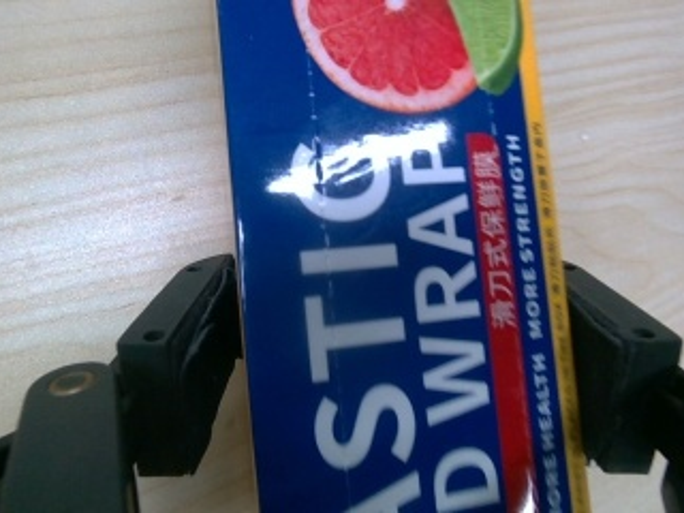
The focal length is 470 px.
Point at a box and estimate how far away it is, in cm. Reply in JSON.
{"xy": [411, 362], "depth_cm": 7.4}
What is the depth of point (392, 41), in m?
0.079
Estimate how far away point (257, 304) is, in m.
0.073
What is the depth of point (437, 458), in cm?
7.4
